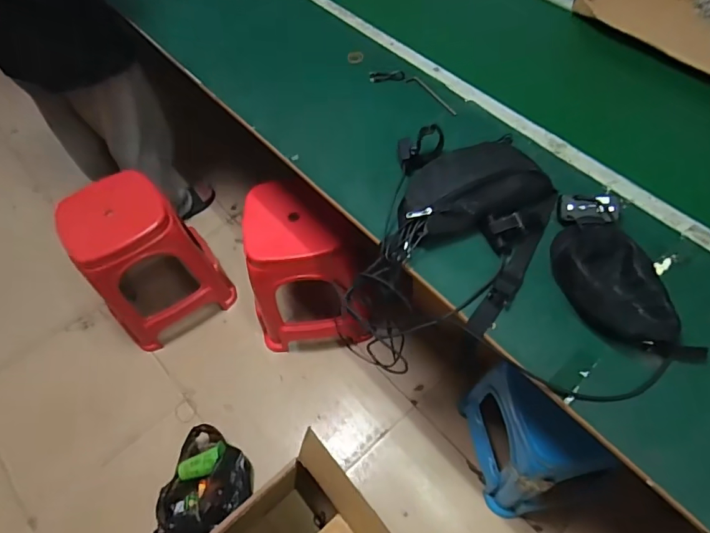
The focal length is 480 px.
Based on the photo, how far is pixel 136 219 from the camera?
4.290 feet

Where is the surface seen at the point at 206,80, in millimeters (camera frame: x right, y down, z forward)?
(-340, -425, 1117)

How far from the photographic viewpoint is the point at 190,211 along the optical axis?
6.081ft

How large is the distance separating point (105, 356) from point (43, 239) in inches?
21.96

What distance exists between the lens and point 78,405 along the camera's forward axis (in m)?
1.491

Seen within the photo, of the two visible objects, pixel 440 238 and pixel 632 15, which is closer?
pixel 440 238

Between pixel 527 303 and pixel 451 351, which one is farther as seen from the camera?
pixel 451 351

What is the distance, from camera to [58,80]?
4.203 feet

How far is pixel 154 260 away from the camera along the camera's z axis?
160.6cm

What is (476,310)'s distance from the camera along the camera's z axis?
2.501 ft

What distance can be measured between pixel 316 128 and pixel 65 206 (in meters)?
0.796

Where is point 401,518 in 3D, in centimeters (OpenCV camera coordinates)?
(12.5, 67.6, 127.2)

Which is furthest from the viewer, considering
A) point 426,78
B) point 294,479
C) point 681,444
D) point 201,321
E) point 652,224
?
point 201,321

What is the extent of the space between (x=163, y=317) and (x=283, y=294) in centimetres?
37.9

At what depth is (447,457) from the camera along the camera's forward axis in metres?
1.331

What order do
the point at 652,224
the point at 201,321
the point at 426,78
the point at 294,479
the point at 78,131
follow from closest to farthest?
the point at 652,224 → the point at 426,78 → the point at 294,479 → the point at 78,131 → the point at 201,321

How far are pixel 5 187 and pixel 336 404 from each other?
5.340ft

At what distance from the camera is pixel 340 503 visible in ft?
3.387

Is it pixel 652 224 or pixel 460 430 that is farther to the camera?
pixel 460 430

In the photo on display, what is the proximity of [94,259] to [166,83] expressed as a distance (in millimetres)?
777

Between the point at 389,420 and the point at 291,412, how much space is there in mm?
301

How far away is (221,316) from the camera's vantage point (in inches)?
64.06

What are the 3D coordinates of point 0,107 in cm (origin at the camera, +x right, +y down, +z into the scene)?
(-151.9, -68.2, 214.8)
